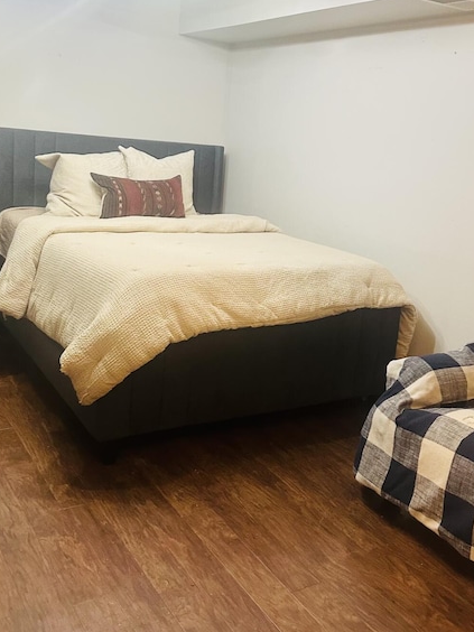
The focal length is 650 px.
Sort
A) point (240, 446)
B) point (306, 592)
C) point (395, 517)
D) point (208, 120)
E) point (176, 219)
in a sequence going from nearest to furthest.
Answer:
point (306, 592)
point (395, 517)
point (240, 446)
point (176, 219)
point (208, 120)

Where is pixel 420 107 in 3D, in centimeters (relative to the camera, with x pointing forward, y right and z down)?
(317, 91, -104)

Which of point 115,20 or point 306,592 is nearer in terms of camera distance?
point 306,592

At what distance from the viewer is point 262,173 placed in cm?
432

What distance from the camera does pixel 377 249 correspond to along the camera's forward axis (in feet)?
11.4

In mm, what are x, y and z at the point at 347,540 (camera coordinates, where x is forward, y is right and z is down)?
(2138, 356, 718)

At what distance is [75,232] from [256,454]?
4.39ft

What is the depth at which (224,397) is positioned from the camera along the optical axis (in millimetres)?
2611

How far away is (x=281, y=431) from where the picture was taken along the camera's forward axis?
2869mm

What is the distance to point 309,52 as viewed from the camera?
383 centimetres

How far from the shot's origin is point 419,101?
125 inches

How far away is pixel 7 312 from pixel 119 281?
83 cm

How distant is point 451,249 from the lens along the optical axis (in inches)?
121

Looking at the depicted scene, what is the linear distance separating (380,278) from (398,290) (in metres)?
0.12

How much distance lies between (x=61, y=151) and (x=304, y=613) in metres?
3.14

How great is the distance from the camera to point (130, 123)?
14.2ft

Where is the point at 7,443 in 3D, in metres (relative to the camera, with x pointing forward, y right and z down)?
(2.56, -0.89, 0.49)

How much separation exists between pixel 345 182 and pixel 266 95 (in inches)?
39.9

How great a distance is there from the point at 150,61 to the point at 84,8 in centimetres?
54

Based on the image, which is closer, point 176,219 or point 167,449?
point 167,449

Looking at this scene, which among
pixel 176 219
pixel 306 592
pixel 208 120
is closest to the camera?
pixel 306 592

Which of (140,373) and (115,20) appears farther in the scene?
(115,20)

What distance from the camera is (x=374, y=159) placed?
3448 millimetres
